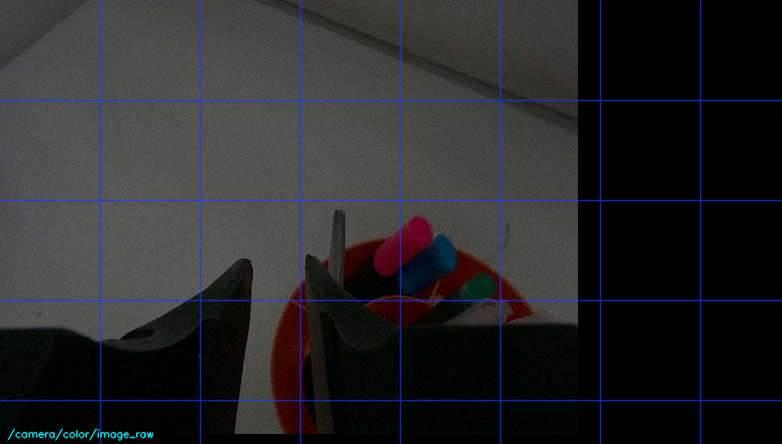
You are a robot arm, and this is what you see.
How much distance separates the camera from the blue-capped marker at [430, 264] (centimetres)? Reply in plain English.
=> It's about 19.7 cm away.
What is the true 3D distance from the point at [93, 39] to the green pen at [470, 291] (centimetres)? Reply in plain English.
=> About 72.0 cm, straight-line.
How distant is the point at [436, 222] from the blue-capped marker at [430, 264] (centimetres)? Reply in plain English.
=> 13.3 cm or so.
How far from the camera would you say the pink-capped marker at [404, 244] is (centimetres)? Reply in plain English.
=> Estimated at 19.5 cm.
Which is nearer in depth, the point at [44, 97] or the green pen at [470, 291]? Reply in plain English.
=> It's the green pen at [470, 291].
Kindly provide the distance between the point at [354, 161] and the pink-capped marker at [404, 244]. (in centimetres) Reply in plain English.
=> Looks like 18.8 cm.
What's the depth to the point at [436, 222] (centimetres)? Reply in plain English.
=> The camera is 31.7 cm from the point at [436, 222].
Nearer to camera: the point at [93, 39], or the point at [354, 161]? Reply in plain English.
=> The point at [354, 161], I think.
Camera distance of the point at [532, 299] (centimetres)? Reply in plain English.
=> Roughly 27.0 cm.
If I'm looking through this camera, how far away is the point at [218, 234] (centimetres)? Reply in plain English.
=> Its depth is about 37.3 cm.
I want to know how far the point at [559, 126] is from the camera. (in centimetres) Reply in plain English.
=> Approximately 32.6 cm.
